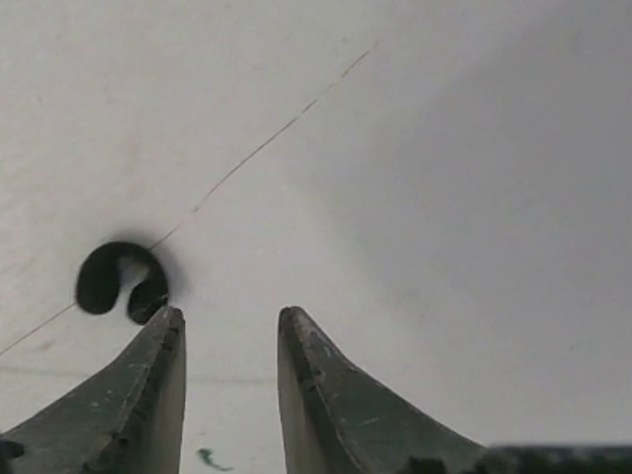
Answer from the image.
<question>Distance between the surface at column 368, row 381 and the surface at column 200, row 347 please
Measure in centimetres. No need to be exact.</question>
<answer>12 cm</answer>
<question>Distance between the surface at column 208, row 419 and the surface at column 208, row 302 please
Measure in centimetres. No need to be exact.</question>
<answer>4 cm</answer>
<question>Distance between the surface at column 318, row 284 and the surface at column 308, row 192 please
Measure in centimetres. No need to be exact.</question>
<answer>3 cm</answer>
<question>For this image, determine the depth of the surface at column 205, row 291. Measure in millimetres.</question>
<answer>202 mm</answer>
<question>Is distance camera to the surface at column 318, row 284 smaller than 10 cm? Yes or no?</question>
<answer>No</answer>
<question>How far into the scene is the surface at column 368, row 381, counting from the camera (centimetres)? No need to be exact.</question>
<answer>10 cm</answer>
